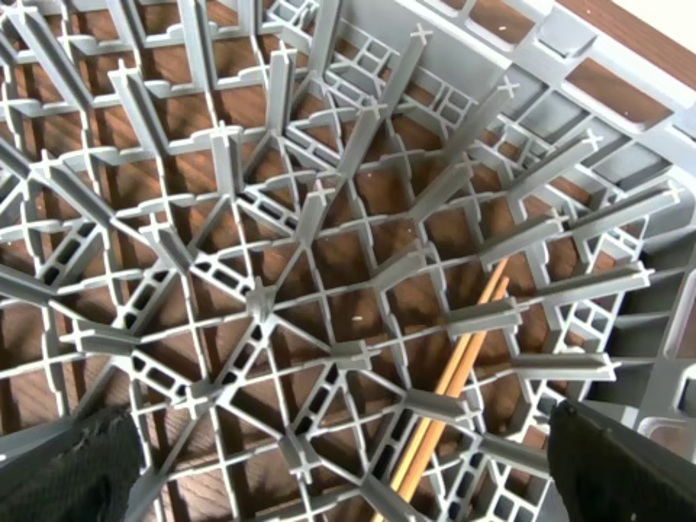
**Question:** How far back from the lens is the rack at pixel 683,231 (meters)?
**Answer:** That's 0.313 m.

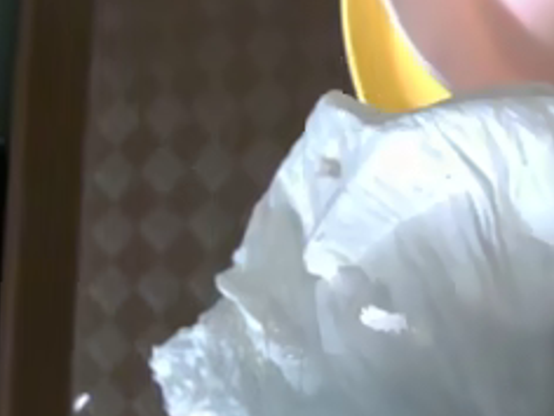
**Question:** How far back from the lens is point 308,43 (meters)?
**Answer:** That's 0.233 m.

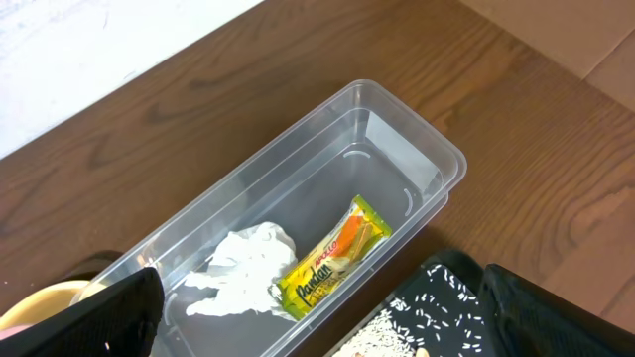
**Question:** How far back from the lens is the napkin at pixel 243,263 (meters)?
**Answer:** That's 0.320 m.

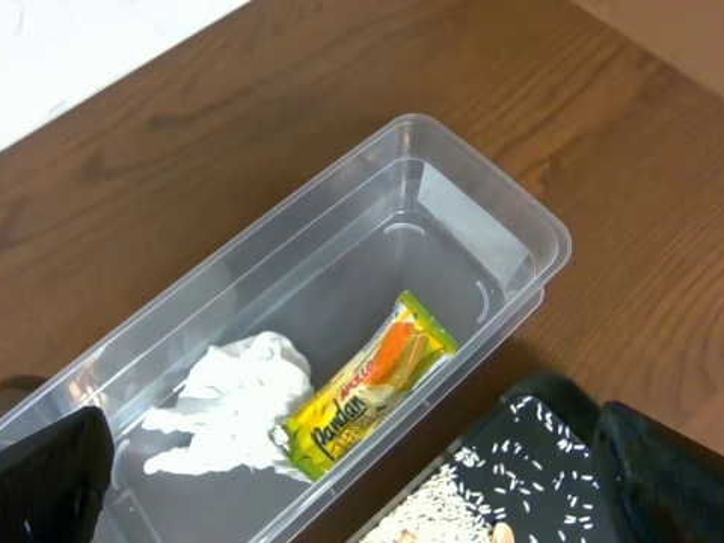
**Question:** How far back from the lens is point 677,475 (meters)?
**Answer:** That's 0.074 m.

